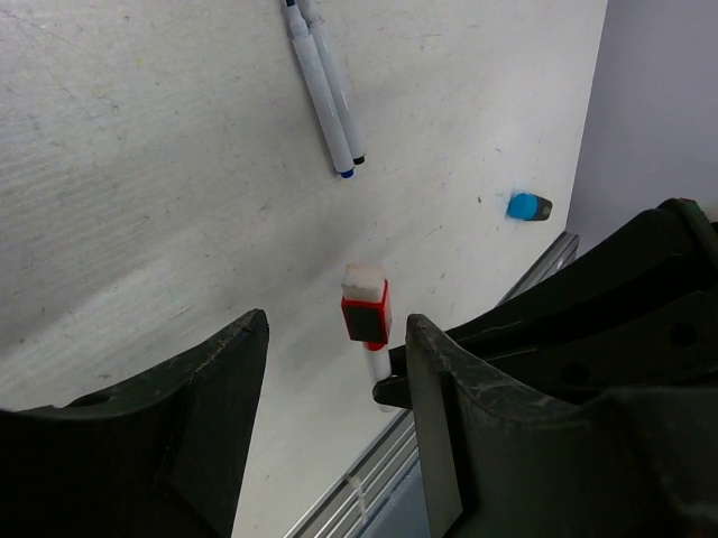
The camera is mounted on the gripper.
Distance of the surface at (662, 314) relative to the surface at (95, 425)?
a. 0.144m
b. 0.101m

a.

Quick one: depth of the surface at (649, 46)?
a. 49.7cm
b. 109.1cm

a.

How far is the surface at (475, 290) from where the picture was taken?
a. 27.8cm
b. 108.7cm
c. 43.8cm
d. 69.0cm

c.

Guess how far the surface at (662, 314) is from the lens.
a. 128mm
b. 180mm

a.

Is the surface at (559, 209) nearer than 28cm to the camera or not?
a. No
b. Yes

a.

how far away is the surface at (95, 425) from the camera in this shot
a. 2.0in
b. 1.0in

a.

